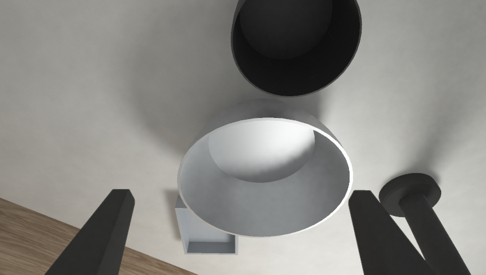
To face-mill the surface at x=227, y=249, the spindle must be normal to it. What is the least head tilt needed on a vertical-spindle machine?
90 deg.
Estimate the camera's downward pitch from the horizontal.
52 deg.
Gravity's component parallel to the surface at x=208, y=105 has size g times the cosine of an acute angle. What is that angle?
90 deg.
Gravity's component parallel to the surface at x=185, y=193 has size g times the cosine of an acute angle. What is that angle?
7 deg.
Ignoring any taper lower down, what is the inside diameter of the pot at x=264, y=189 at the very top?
8 inches.
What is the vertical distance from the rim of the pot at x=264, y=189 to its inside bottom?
3 inches.
